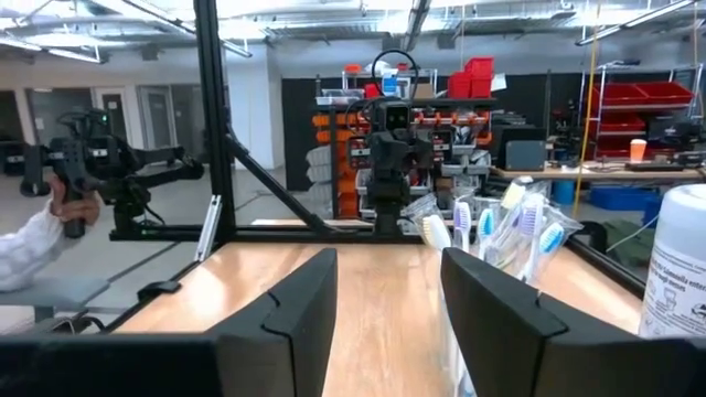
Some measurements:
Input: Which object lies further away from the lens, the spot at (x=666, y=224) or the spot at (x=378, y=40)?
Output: The spot at (x=378, y=40).
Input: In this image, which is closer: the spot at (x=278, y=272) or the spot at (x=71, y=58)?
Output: The spot at (x=278, y=272).
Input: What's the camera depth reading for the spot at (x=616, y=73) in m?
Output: 4.33 m.
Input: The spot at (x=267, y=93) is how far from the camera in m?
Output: 5.00 m.
